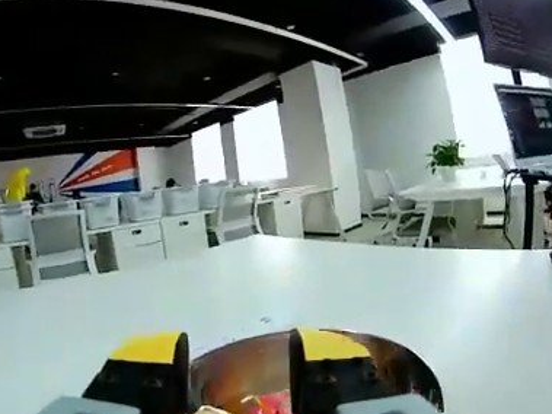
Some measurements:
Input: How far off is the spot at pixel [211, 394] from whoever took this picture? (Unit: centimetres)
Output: Maybe 21.0cm.
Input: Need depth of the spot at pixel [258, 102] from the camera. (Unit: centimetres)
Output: 536.7cm or so.
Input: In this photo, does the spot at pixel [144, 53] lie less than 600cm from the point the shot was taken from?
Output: Yes
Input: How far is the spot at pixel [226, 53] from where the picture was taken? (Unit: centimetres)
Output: 367.1cm from the camera.
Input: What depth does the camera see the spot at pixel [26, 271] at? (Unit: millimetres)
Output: Looks like 1600mm.
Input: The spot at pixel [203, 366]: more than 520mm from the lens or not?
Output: No
